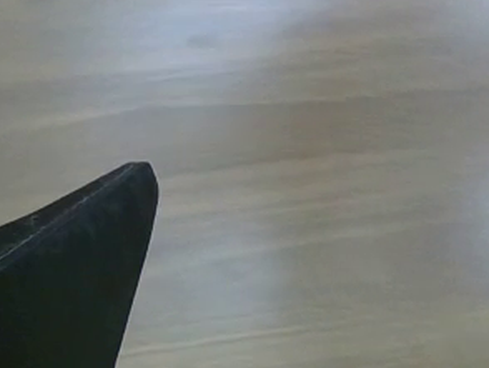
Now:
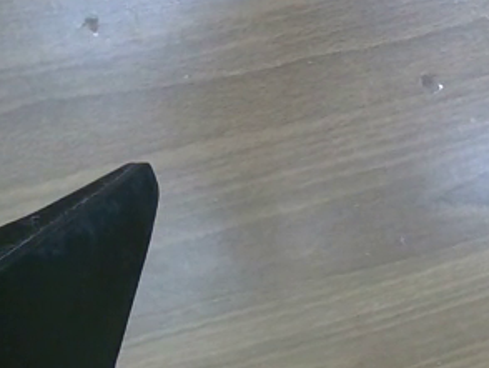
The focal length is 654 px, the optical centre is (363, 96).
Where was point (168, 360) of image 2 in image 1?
[232, 365]
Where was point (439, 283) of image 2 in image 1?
out of view
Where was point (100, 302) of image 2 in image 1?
on the gripper
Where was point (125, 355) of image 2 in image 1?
[193, 355]
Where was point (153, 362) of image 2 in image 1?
[218, 365]
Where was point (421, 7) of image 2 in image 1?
out of view
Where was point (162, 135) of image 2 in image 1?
[251, 151]
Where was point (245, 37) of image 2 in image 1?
[338, 67]
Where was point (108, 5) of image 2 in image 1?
[217, 26]
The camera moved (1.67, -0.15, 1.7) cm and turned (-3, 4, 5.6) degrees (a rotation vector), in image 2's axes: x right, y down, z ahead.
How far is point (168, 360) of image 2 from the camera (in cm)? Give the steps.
In image 1: (232, 365)
Lens distortion: small
With the camera's turn undone = (232, 365) rotated by (3, -4, -5.6) degrees = (212, 343)
Shift in x = 212 - 168 = 44 px
Pixels from centre = 212 - 363 = -151 px
Depth = (focal length * move right - pixels from centre * move ahead) / shift = (654 * 1.67 - (-151) * 1.7) / 44 = (1092.18 - (-256.7)) / 44 = 1348.88 / 44 = 30.7 cm
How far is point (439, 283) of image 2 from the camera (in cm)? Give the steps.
In image 1: out of view, so can't triangulate
Depth ≈ 32.1 cm
